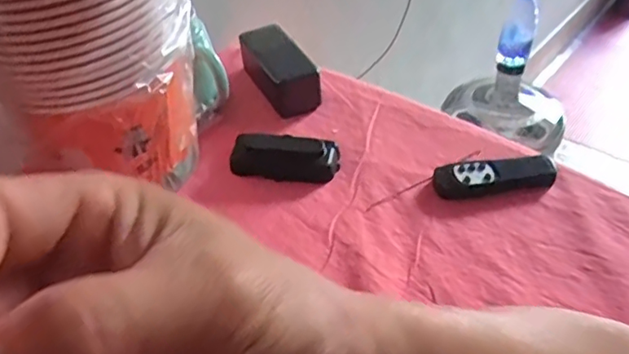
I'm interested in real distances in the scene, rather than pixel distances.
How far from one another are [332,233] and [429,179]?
4.52 inches

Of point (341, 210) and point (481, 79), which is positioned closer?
point (341, 210)

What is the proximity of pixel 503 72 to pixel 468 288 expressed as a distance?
2.840 ft

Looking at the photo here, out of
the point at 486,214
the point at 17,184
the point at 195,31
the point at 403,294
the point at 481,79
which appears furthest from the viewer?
the point at 481,79

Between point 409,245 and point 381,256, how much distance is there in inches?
1.16

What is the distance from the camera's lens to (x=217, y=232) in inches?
6.66

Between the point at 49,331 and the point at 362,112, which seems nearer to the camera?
the point at 49,331

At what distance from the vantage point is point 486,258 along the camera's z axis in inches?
19.88

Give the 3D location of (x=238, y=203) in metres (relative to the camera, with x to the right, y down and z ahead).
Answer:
(-0.073, 0.025, 0.568)

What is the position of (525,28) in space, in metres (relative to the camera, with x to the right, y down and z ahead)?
(0.397, -0.279, 1.113)

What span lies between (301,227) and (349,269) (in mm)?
67

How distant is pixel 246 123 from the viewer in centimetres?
64.8

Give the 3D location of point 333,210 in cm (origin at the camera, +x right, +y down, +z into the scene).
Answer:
(1.8, 3.2, 55.6)

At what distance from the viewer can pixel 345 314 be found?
0.19 meters

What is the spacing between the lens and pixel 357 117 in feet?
2.16

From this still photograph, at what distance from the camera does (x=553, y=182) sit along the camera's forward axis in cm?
56.5

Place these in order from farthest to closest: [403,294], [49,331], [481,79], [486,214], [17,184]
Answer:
[481,79], [486,214], [403,294], [17,184], [49,331]

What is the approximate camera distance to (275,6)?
1.02 metres

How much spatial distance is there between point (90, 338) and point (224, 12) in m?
1.01

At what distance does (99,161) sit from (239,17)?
61.8 centimetres

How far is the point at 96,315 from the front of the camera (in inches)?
4.95

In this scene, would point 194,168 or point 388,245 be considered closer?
point 388,245

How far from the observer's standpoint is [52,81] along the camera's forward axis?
457 mm
